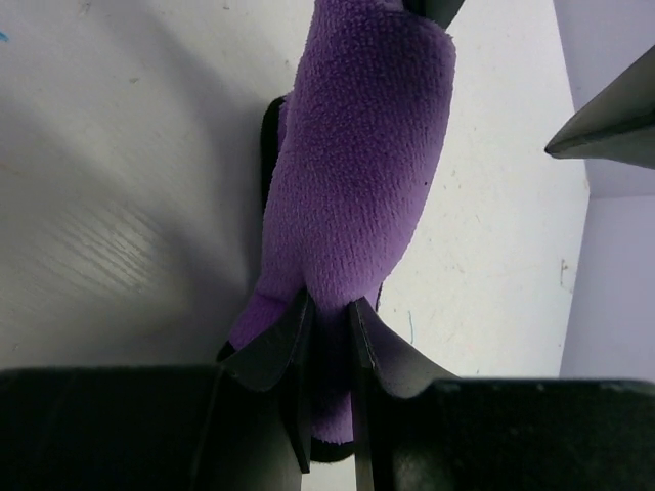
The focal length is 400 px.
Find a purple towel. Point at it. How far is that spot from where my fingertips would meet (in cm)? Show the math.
Where the fingertips would meet: at (331, 300), depth ≈ 14.9 cm
Purple towel: at (364, 115), depth ≈ 11.4 cm
Forward = object depth − fingertip depth = 11.4 − 14.9 = -3.5 cm
Right of the fingertips ≈ 1.0 cm
Down from the fingertips ≈ -5.7 cm
Straight-line distance = √(forward² + right² + down²) = √((-3.5)² + 1.0² + (-5.7)²) = 6.8 cm
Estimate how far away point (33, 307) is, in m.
0.119
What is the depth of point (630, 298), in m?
0.681
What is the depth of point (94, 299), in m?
0.132
